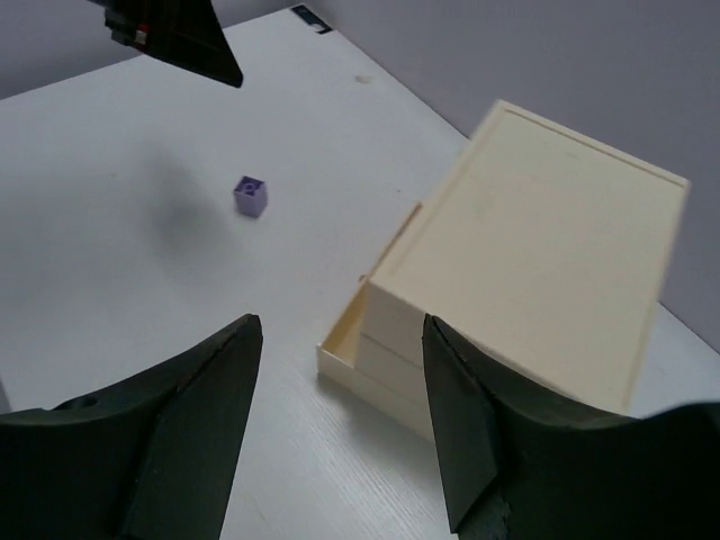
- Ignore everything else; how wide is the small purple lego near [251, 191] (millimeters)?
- around 45 mm
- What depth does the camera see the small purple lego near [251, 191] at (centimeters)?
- around 57.4 cm
